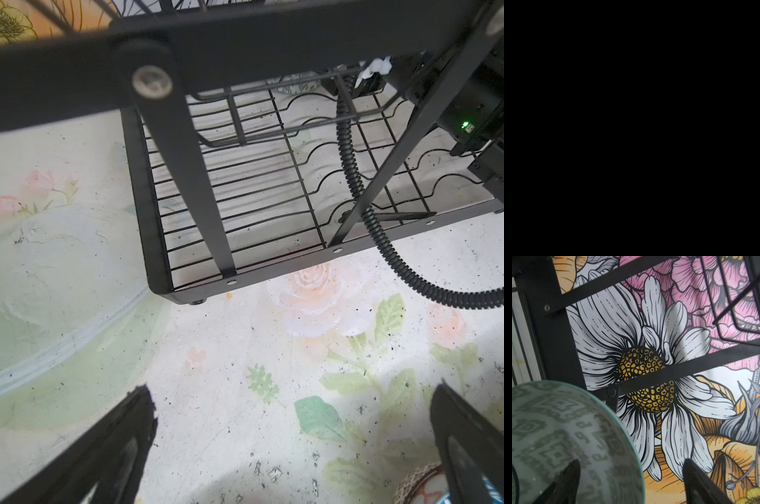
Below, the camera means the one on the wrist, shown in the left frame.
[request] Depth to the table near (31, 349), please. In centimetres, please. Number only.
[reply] 28.9
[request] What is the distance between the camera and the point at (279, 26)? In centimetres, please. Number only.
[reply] 6.5
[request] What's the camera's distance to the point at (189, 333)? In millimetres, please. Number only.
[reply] 286
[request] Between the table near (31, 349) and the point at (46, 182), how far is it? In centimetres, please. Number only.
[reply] 15.9
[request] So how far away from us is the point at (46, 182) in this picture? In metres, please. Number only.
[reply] 0.336
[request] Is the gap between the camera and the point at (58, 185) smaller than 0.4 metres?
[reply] yes
